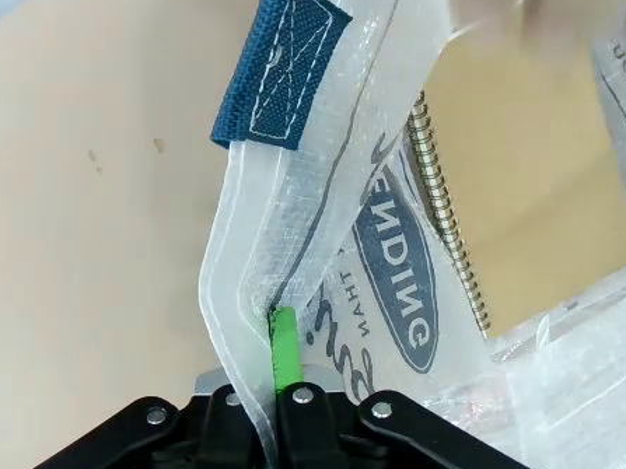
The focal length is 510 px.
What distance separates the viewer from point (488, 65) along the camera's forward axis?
33.2 centimetres

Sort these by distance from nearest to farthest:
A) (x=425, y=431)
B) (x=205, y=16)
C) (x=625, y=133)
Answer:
(x=425, y=431), (x=625, y=133), (x=205, y=16)

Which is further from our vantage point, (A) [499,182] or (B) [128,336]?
(B) [128,336]

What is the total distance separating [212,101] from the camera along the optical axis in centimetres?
36.7

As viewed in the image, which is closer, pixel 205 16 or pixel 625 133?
pixel 625 133

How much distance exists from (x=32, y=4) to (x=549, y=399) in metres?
0.545

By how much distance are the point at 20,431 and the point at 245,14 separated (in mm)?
419

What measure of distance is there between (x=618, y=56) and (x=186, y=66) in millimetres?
333

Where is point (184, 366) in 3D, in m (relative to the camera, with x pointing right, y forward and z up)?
(-0.098, 0.377, -0.103)

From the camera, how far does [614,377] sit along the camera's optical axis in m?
0.343

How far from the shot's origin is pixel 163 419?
0.100 meters

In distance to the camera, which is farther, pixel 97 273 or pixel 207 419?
pixel 97 273

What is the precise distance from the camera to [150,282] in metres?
0.376

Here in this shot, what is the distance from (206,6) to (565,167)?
0.969 ft

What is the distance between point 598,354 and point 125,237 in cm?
37.9

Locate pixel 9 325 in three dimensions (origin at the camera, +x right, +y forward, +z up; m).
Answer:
(-0.267, 0.389, -0.083)

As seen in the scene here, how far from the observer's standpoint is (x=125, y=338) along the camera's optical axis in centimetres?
37.9

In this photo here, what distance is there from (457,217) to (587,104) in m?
0.134

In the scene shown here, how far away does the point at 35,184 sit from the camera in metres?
0.381

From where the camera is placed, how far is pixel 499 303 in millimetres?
338

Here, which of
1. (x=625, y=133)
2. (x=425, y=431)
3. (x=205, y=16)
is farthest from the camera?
(x=205, y=16)

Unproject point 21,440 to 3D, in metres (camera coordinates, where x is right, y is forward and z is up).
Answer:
(-0.267, 0.393, -0.196)

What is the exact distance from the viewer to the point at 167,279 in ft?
1.229
